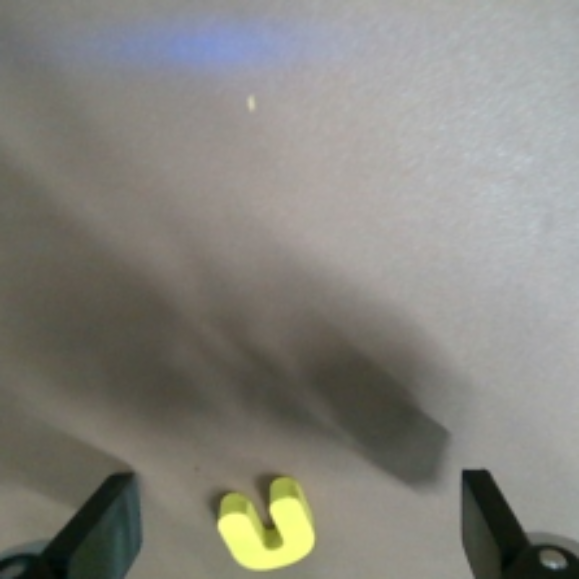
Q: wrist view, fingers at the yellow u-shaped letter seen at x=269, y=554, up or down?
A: Down
